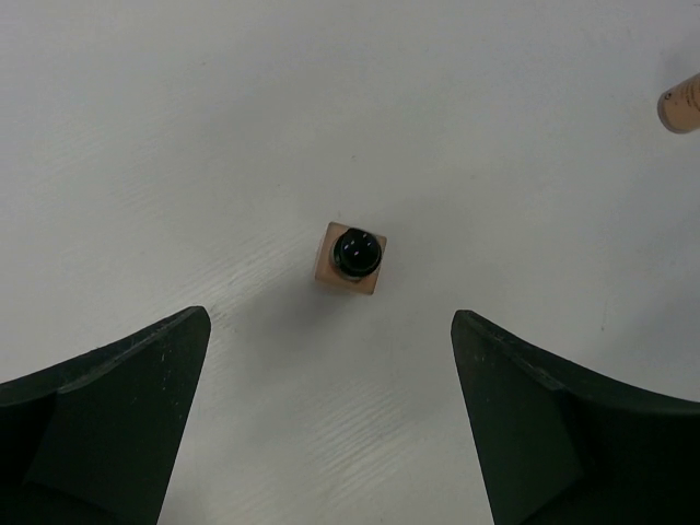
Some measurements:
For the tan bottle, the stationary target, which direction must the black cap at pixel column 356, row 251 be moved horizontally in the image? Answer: right
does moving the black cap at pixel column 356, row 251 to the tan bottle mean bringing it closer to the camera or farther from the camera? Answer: farther
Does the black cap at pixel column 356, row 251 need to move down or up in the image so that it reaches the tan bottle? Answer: up
